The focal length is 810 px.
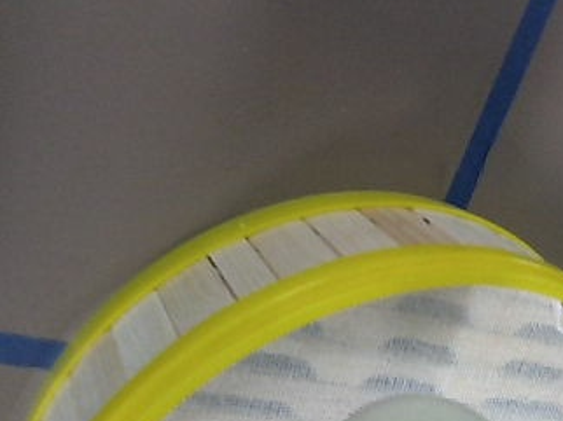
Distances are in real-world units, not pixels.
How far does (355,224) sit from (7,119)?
9.9 cm

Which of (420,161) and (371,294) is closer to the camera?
(371,294)

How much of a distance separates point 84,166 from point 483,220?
131 millimetres

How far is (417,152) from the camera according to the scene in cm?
26.7

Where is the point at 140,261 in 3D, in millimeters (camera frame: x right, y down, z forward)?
(-42, 16, 249)

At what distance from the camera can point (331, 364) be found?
24.9 centimetres

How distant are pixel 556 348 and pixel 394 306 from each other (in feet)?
0.195

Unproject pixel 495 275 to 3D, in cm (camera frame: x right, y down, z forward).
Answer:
(5.9, 1.8, 22.1)

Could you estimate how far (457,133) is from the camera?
27.0cm

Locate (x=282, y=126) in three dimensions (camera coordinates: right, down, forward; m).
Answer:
(0.001, -0.025, 0.251)

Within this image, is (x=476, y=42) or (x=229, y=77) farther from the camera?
(x=476, y=42)

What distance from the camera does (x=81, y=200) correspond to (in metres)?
0.239

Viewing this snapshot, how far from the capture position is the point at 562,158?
11.22 inches

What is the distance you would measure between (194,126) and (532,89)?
0.378 ft

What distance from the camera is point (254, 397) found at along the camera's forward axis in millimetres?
244

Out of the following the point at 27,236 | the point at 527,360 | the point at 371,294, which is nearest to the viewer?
the point at 371,294

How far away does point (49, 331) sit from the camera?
24.6cm

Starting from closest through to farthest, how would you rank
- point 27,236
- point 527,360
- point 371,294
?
point 371,294 → point 27,236 → point 527,360

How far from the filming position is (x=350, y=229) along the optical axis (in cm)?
23.9

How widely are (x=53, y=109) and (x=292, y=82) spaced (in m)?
0.068

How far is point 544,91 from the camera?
0.904 ft

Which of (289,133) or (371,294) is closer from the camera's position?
(371,294)

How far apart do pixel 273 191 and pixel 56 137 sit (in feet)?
0.211
